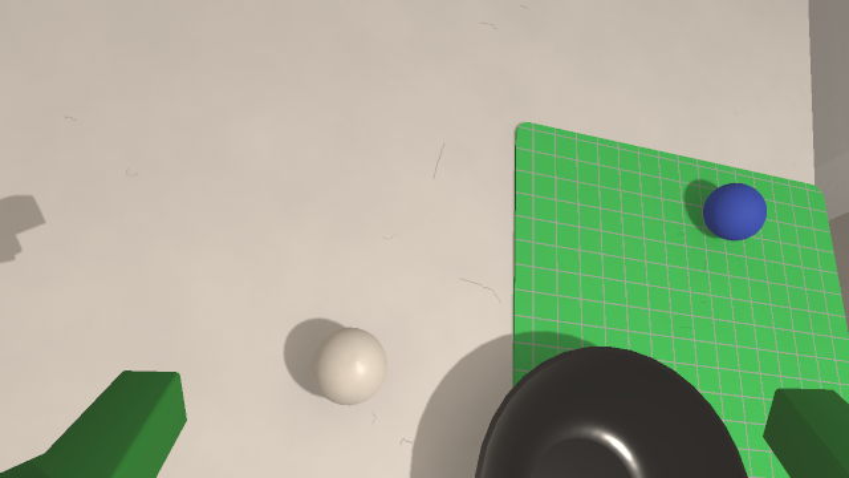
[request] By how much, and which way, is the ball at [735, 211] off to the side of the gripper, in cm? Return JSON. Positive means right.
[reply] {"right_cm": 19}
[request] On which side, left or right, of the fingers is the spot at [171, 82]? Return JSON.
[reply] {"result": "left"}
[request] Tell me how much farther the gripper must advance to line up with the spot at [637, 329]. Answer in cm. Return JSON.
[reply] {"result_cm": 29}
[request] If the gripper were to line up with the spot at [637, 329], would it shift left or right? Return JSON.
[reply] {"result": "right"}
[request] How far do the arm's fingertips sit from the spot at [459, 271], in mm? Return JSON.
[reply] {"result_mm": 303}
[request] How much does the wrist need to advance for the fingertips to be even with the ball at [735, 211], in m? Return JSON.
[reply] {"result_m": 0.33}
